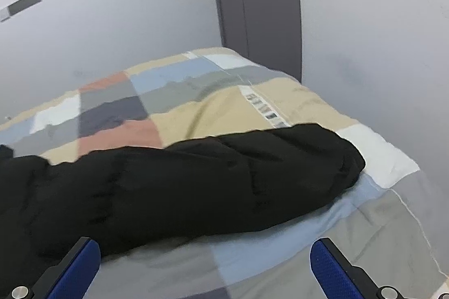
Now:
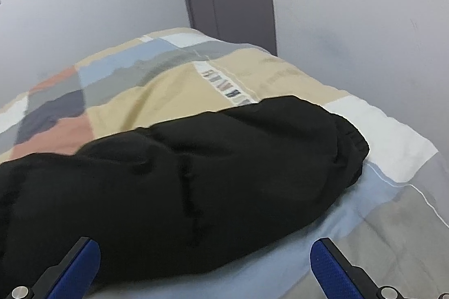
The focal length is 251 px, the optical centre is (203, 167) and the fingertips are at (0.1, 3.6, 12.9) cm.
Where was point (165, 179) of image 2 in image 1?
[240, 171]
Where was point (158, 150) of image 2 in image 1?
[235, 153]
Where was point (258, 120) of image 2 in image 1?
[294, 139]
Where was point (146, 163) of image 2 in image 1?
[234, 160]
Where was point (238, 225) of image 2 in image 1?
[281, 203]
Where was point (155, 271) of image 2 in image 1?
[228, 229]
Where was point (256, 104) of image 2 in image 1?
[291, 128]
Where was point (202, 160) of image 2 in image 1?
[261, 162]
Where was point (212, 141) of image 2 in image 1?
[267, 151]
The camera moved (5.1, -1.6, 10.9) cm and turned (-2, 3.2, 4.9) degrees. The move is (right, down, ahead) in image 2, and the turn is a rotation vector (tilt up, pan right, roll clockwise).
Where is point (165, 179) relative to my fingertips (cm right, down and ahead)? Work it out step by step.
Match in image 1: (240, 171)
Lens distortion: small
Without the rotation = (240, 171) rotated by (2, -3.2, -4.9) degrees = (226, 160)
Shift in x = 226 - 165 = 61 px
Pixels from centre = 226 - 203 = 23 px
Depth = (focal length * move right - pixels from centre * move ahead) / shift = (251 * 5.1 - 23 * 10.9) / 61 = (1280.1 - 250.7) / 61 = 1029.4 / 61 = 16.9 cm
Right of the camera = (x - centre x) * depth / focal length = (165 - 203) * 16.9 / 251 = -2.6 cm
Down from the camera = (y - centre y) * depth / focal length = (179 - 167) * 16.9 / 251 = 0.8 cm
From the fingertips = (right, down, depth) - fingertips = (-2.6, 0.8, 16.9) - (0.1, 3.6, 12.9) = (-2.7, -2.8, 4.0) cm
Is that point where the fingertips would close? no
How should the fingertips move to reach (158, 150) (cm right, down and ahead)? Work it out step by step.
Match in image 1: (235, 153)
Lens distortion: small
Without the rotation = (235, 153) rotated by (2, -3.2, -4.9) degrees = (219, 142)
Shift in x = 219 - 158 = 61 px
Pixels from centre = 219 - 203 = 16 px
Depth = (focal length * move right - pixels from centre * move ahead) / shift = (251 * 5.1 - 16 * 10.9) / 61 = (1280.1 - 174.4) / 61 = 1105.7 / 61 = 18.1 cm
Right of the camera = (x - centre x) * depth / focal length = (158 - 203) * 18.1 / 251 = -3.2 cm
Down from the camera = (y - centre y) * depth / focal length = (150 - 167) * 18.1 / 251 = -1.2 cm
From the fingertips = (right, down, depth) - fingertips = (-3.2, -1.2, 18.1) - (0.1, 3.6, 12.9) = (-3.3, -4.8, 5.2) cm
Is that point where the fingertips would close? no
